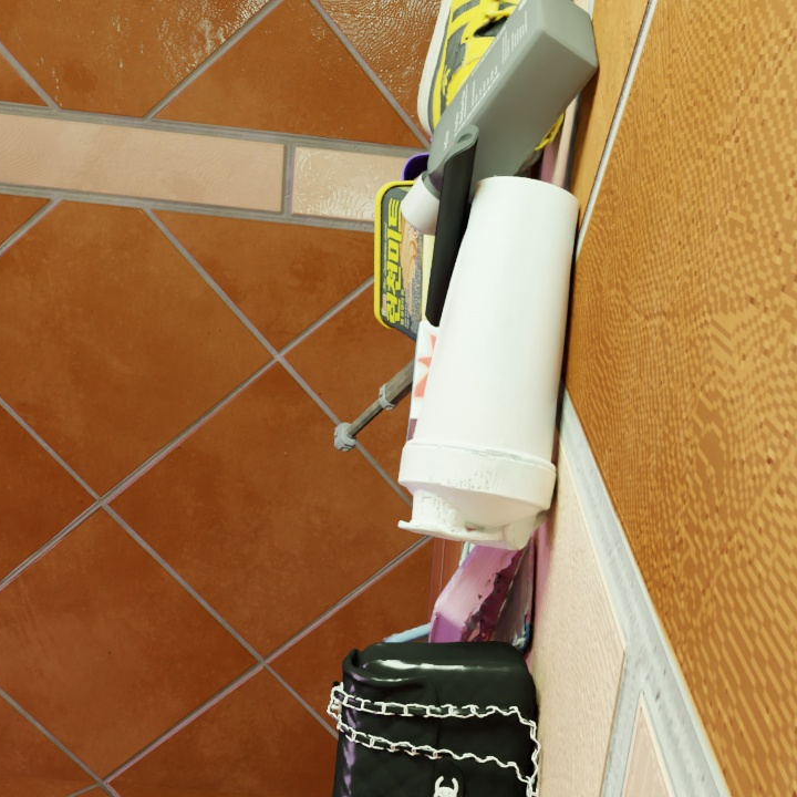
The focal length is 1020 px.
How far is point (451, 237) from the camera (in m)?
0.650
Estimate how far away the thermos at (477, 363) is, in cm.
62.7
